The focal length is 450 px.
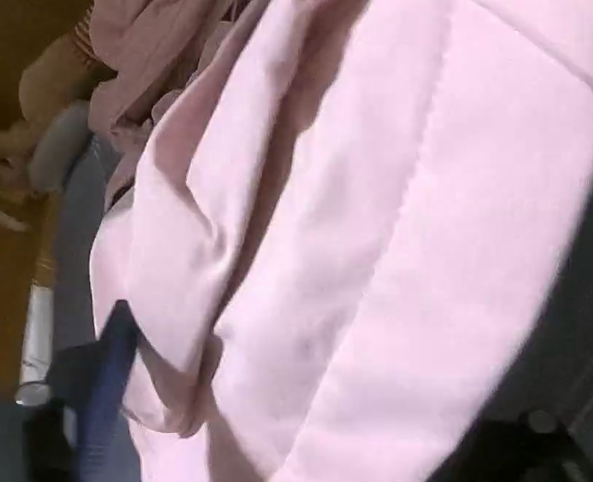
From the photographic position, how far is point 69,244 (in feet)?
2.393

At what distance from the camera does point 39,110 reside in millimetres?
1011

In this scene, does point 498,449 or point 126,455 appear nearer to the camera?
point 498,449

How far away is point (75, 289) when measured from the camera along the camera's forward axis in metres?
0.573

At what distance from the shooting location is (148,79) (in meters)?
0.354

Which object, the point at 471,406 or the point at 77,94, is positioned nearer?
the point at 471,406

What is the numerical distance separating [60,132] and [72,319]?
0.620m

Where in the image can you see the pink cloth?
(405,168)

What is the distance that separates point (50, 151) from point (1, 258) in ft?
1.055

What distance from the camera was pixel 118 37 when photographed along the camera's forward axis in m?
0.413

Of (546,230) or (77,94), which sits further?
(77,94)

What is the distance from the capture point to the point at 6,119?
1.216m

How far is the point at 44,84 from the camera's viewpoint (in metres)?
0.987

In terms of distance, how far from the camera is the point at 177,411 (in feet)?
0.332

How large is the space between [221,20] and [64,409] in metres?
0.356

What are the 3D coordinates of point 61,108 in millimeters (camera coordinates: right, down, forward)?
(-595, -335, 1006)

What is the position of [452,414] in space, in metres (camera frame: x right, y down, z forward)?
(0.023, 0.024, 0.058)
